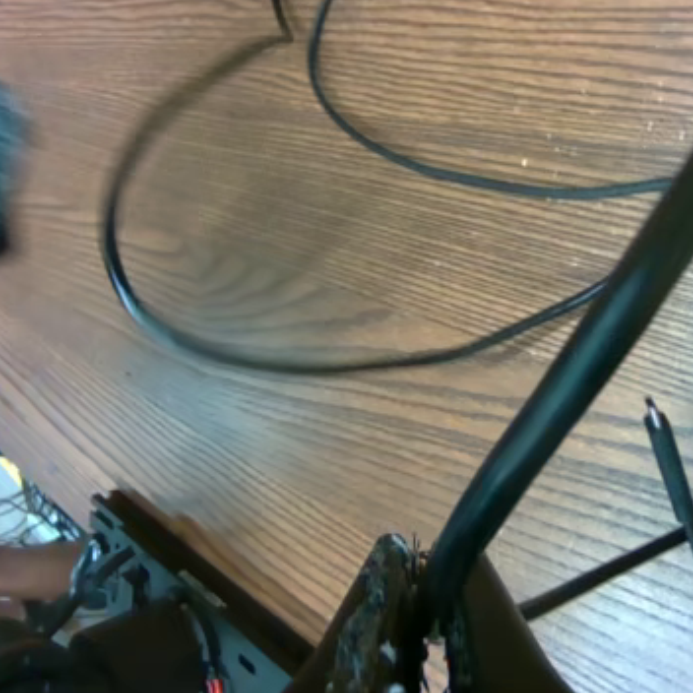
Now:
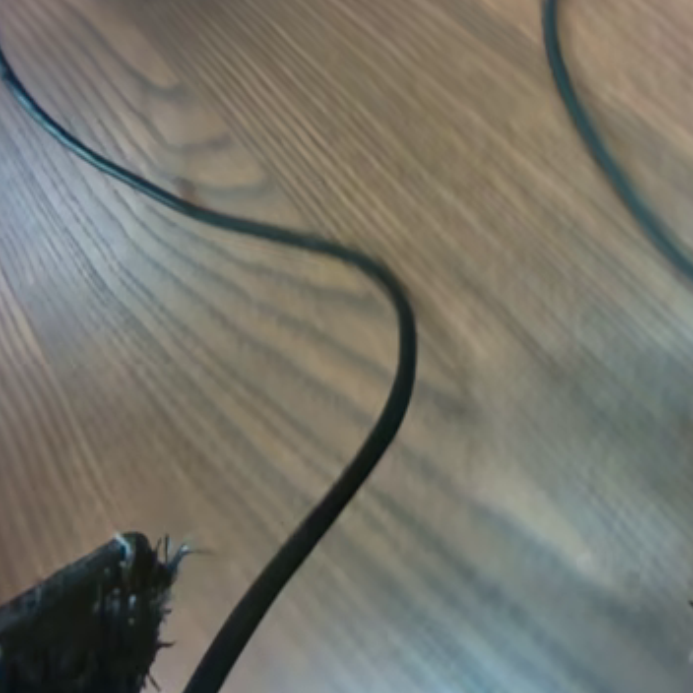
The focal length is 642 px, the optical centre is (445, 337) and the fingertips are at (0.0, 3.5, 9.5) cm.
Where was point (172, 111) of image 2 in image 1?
[186, 259]
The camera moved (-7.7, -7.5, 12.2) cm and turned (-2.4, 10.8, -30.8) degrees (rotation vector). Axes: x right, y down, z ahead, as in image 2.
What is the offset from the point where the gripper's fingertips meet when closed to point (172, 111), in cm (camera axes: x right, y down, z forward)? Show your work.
Same point in image 1: (186, 259)
Lens distortion: small
Corrected for the turn = (186, 259) rotated by (2.4, -10.8, 30.8) degrees = (130, 56)
Disparity in y = 56 − 111 = -55 px
Pixels from centre = 56 − 337 = -281 px
Depth = (focal length × move down − pixels from centre × move ahead) ÷ disparity = (642 × (-7.5) − (-281) × 12.2) ÷ (-55) = (-4815 − (-3428.2)) ÷ (-55) = -1386.8 ÷ (-55) = 25.2 cm
Right of the camera ≈ -10.9 cm
Down from the camera ≈ -9.0 cm
Offset = (right, down, depth) − fingertips = (-10.9, -9.0, 25.2) − (0.0, 3.5, 9.5) = (-10.9, -12.5, 15.7) cm
Between the fingers? no
